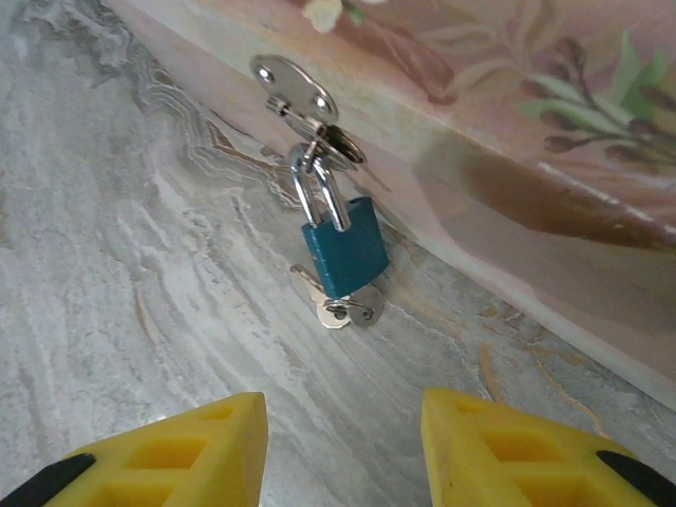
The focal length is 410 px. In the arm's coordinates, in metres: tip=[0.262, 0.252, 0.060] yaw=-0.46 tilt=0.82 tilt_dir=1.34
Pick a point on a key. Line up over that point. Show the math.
Key: at (343, 315)
Where the gripper would land: (375, 408)
Gap right in the picture ~ -0.009 m
Gap up in the picture ~ 0.030 m
Picture right, in the arm's axes = (cos(yaw), sin(yaw)) = (cos(-0.46), sin(-0.46)) = (0.896, -0.444)
Picture up, in the arm's axes = (-sin(yaw), cos(yaw)) = (0.444, 0.896)
Move = gap right * picture right + gap up * picture up = -0.009 * (0.896, -0.444) + 0.030 * (0.444, 0.896) = (0.005, 0.031) m
Target = tip + move = (0.262, 0.252) + (0.005, 0.031) = (0.267, 0.283) m
Length of the move = sqrt(0.005**2 + 0.031**2) = 0.031 m
Lined up already (within 0.02 m)? 0.031 >= 0.02, so no
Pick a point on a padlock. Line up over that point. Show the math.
Padlock: at (343, 255)
Where the gripper would land: (375, 408)
Gap right in the picture ~ -0.003 m
Gap up in the picture ~ 0.043 m
Picture right, in the arm's axes = (cos(yaw), sin(yaw)) = (cos(-0.46), sin(-0.46)) = (0.896, -0.444)
Picture up, in the arm's axes = (-sin(yaw), cos(yaw)) = (0.444, 0.896)
Move = gap right * picture right + gap up * picture up = -0.003 * (0.896, -0.444) + 0.043 * (0.444, 0.896) = (0.016, 0.040) m
Target = tip + move = (0.262, 0.252) + (0.016, 0.040) = (0.278, 0.292) m
Length of the move = sqrt(0.016**2 + 0.040**2) = 0.043 m
Lined up already (within 0.02 m)? 0.043 >= 0.02, so no
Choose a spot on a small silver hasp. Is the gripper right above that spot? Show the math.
Small silver hasp: at (298, 89)
Where the gripper would land: (375, 408)
Gap right in the picture ~ 0.000 m
Gap up in the picture ~ 0.060 m
Picture right, in the arm's axes = (cos(yaw), sin(yaw)) = (cos(-0.46), sin(-0.46)) = (0.896, -0.444)
Picture up, in the arm's axes = (-sin(yaw), cos(yaw)) = (0.444, 0.896)
Move = gap right * picture right + gap up * picture up = 0.000 * (0.896, -0.444) + 0.060 * (0.444, 0.896) = (0.027, 0.054) m
Target = tip + move = (0.262, 0.252) + (0.027, 0.054) = (0.289, 0.306) m
Length of the move = sqrt(0.027**2 + 0.054**2) = 0.060 m
Lined up (within 0.02 m)? 0.060 >= 0.02, so no
